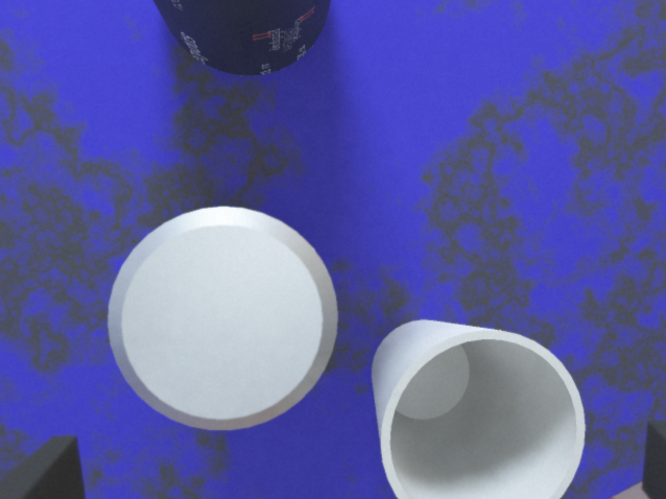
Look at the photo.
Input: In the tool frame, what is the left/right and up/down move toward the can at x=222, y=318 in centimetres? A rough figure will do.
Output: 3 centimeters left, 1 centimeter up.
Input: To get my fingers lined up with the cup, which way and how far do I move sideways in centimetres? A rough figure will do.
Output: 5 centimeters right.
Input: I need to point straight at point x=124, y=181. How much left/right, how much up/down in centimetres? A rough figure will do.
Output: 10 centimeters left, 3 centimeters up.
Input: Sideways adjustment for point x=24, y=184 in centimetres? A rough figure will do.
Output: 14 centimeters left.
